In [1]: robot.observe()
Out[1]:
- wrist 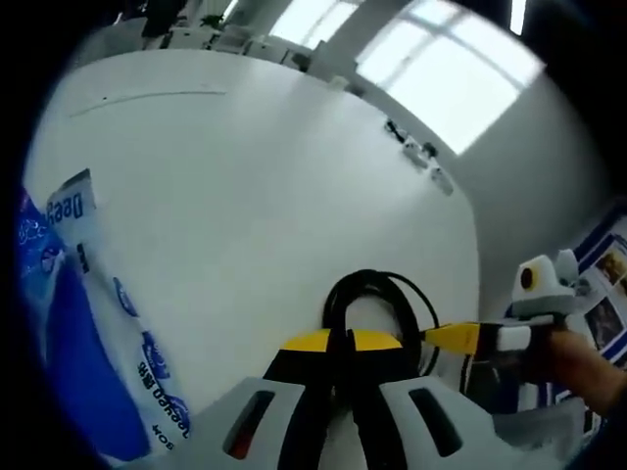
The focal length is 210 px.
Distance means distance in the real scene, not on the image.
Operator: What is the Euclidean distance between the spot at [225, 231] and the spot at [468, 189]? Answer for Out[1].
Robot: A straight line from the spot at [225, 231] to the spot at [468, 189] would be 88.5 in long.
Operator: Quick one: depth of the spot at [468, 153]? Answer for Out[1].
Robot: The spot at [468, 153] is at a depth of 64.4 in.
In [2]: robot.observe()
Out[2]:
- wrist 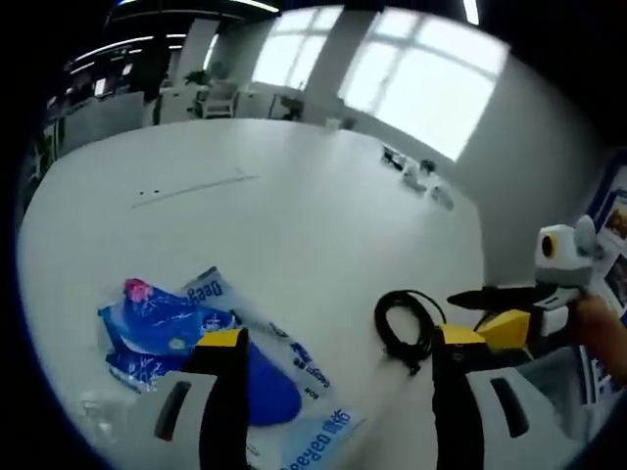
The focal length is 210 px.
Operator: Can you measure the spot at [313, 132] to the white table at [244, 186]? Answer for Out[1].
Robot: A string stretched from the spot at [313, 132] to the white table at [244, 186] would measure 8.5 in.
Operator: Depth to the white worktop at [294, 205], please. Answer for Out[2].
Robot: The depth of the white worktop at [294, 205] is 15.2 in.
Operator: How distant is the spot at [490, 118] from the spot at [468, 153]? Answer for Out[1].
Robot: A string stretched from the spot at [468, 153] to the spot at [490, 118] would measure 20.0 in.
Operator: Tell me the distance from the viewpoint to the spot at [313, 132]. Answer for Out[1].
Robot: The z-distance from the camera to the spot at [313, 132] is 12.8 in.
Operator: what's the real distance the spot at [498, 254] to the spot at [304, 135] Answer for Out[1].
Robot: Measured in 3D, the distance from the spot at [498, 254] to the spot at [304, 135] is 92.0 in.
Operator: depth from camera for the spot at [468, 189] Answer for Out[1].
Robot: In camera coordinates, the spot at [468, 189] has a depth of 69.5 in.
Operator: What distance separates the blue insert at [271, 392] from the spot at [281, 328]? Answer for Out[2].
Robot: In the real scene, the blue insert at [271, 392] and the spot at [281, 328] are separated by 2.9 in, point to point.
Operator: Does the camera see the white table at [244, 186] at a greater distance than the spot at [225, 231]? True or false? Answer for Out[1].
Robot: true
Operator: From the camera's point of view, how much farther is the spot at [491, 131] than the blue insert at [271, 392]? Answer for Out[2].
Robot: The difference in camera distance, the spot at [491, 131] minus the blue insert at [271, 392], is 51.8 in.
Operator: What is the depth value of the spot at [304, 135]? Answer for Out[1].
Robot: The distance between the lens and the spot at [304, 135] is 11.6 in.
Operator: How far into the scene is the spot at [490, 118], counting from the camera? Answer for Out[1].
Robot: The spot at [490, 118] is at a depth of 53.1 in.
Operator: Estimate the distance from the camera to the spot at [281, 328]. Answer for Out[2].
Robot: Judging by eye, the spot at [281, 328] is 8.0 in from the camera.
